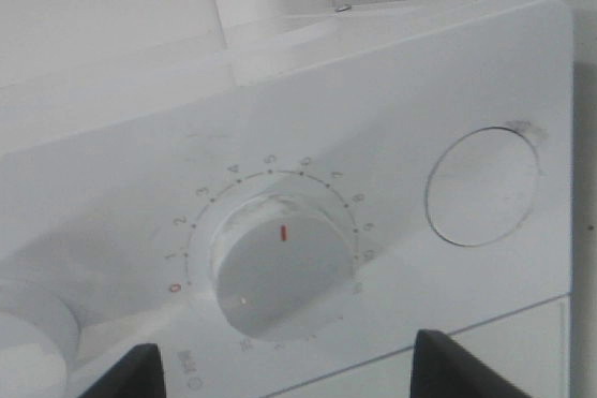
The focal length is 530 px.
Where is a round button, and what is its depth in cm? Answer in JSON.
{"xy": [482, 182], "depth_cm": 15.2}
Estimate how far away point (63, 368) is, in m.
0.13
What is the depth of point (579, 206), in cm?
18.3
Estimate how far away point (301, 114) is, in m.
0.14
